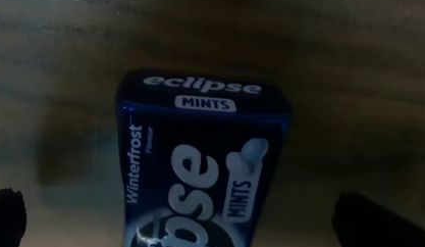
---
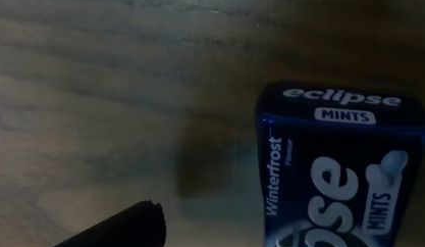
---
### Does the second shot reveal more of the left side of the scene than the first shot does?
Yes

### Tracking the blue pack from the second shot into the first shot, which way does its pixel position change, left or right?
Left

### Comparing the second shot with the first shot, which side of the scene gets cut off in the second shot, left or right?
Right

